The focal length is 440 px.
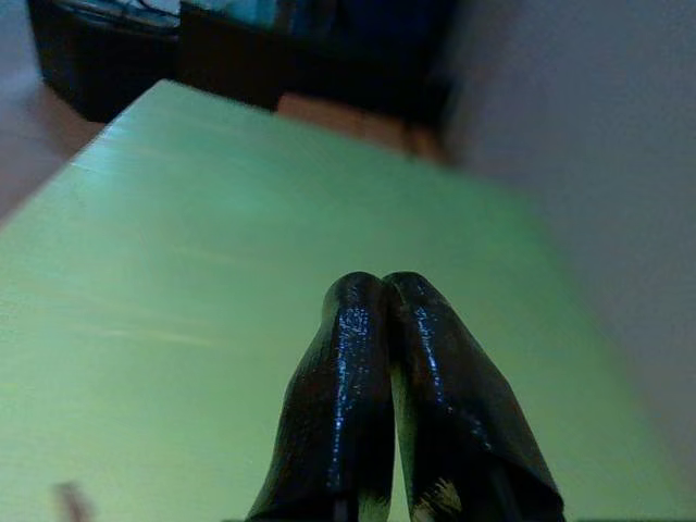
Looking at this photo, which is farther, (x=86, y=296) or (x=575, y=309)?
(x=575, y=309)

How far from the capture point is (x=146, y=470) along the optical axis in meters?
0.186

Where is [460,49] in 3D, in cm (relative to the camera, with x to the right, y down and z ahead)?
(20.9, -39.2, 82.0)

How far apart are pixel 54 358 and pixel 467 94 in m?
0.736

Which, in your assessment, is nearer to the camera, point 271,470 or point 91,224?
point 271,470

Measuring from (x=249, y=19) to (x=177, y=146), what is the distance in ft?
1.793

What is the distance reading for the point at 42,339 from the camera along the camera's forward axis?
216mm

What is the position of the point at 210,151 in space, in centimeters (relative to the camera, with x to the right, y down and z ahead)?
(-12.3, -9.6, 39.2)

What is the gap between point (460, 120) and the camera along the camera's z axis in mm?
774

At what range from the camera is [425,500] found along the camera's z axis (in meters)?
0.066

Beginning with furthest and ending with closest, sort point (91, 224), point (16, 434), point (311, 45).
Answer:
point (311, 45) > point (91, 224) > point (16, 434)

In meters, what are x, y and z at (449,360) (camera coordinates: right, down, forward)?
(0.015, 0.015, 0.066)

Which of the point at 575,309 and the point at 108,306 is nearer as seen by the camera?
the point at 108,306

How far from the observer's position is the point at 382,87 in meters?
0.846

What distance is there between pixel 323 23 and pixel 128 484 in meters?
0.905

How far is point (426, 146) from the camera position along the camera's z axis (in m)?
0.788

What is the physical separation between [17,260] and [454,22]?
2.909 ft

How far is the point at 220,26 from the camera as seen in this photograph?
2.597ft

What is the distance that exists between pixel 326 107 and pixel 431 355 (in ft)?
2.634

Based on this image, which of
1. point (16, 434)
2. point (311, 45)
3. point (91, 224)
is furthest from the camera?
point (311, 45)

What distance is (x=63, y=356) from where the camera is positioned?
0.213 metres

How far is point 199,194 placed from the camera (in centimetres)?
34.0

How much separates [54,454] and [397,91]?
31.93 inches
